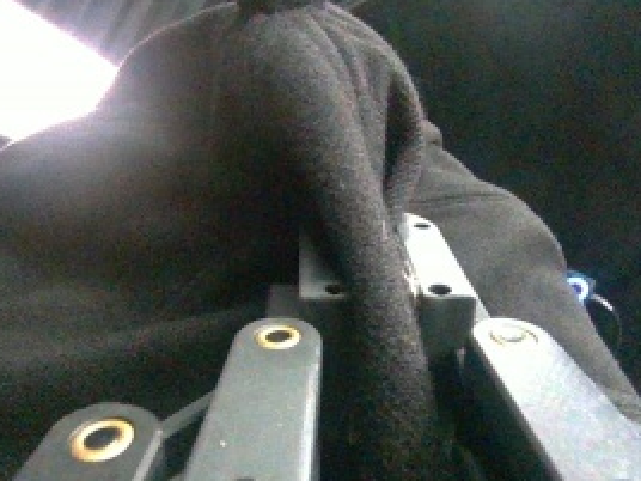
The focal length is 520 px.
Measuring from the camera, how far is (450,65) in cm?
177.3

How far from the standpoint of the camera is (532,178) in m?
1.541

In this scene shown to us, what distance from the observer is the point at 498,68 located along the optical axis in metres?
1.677

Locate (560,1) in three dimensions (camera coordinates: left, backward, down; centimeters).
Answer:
(-74.2, -160.0, -74.0)

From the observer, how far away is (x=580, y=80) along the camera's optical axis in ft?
5.000

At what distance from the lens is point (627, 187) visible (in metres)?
1.385

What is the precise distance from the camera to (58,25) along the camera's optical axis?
5.619 ft

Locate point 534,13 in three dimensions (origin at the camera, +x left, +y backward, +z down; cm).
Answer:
(-67.8, -164.3, -72.1)

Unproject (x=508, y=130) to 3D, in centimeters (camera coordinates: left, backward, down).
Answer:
(-58.4, -161.8, -34.3)

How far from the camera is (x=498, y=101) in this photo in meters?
1.654

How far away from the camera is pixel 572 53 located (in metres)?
1.550

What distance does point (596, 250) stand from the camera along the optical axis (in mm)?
1396
